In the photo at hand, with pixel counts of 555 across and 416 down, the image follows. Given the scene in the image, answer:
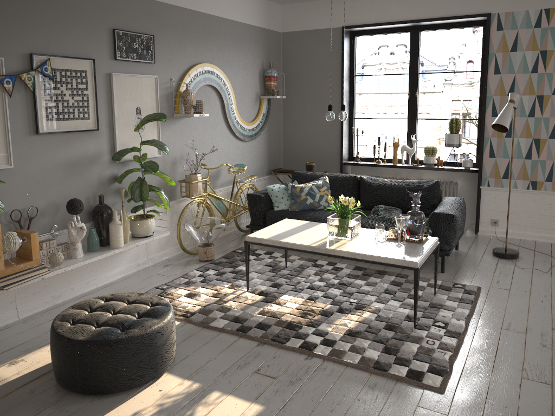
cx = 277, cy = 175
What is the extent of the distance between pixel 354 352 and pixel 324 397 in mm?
503

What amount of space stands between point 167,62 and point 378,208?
2.66m

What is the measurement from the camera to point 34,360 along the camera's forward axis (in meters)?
3.07

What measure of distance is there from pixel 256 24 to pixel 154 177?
8.76 ft

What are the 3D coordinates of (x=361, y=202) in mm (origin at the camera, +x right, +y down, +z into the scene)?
(955, 315, 5467)

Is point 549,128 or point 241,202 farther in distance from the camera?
point 241,202

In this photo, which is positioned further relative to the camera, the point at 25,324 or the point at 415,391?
the point at 25,324

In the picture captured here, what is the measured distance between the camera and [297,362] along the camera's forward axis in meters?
3.02

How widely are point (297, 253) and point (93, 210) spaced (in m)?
2.17

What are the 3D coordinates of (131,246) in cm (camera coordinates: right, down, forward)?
(-129, 63, 423)

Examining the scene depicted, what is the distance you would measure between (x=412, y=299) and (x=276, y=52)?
4.14 meters

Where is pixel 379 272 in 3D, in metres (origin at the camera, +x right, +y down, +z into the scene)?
(0.97, 0.92, 4.56)

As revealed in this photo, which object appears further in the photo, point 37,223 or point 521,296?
point 521,296

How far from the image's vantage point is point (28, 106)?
3.63 metres

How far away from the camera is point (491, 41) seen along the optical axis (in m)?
5.58

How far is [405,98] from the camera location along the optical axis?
36.7 meters

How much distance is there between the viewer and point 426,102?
118 ft

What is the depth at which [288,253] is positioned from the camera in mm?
5215

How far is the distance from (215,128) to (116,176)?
1.59 metres

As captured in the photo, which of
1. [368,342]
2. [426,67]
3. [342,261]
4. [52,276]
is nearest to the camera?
[368,342]

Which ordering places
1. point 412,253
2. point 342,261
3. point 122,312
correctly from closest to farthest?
point 122,312, point 412,253, point 342,261

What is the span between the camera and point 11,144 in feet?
11.5

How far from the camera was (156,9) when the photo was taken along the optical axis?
4715 mm
